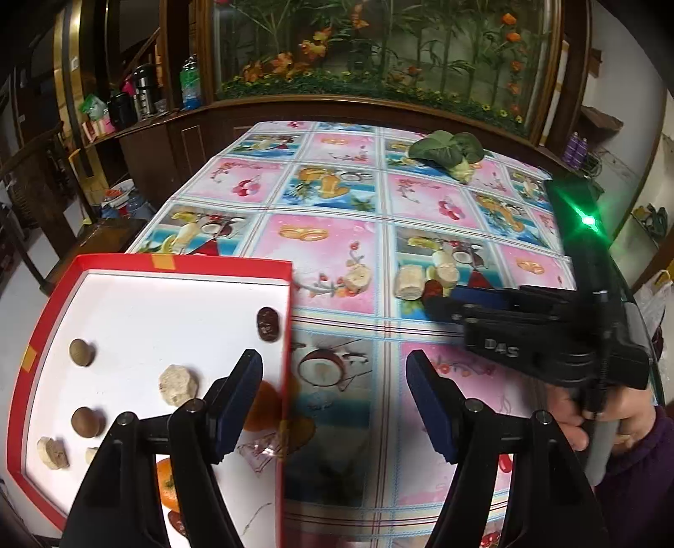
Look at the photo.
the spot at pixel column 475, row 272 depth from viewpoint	25cm
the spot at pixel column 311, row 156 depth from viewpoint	41cm
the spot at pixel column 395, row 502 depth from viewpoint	12cm
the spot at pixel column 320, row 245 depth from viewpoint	26cm
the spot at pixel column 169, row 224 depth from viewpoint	27cm
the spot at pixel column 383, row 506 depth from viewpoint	11cm
